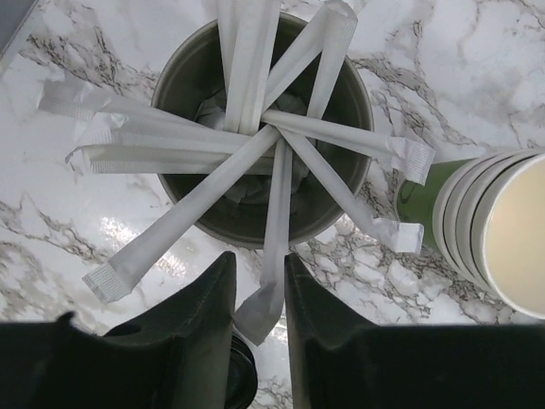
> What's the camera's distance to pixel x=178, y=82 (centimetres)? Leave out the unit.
18.1
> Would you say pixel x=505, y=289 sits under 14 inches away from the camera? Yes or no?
yes
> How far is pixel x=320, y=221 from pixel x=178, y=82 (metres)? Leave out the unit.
0.097
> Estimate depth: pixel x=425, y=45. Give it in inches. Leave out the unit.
12.7
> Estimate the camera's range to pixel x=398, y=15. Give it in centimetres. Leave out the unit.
31.7
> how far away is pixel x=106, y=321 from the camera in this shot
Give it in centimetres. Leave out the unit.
33.3
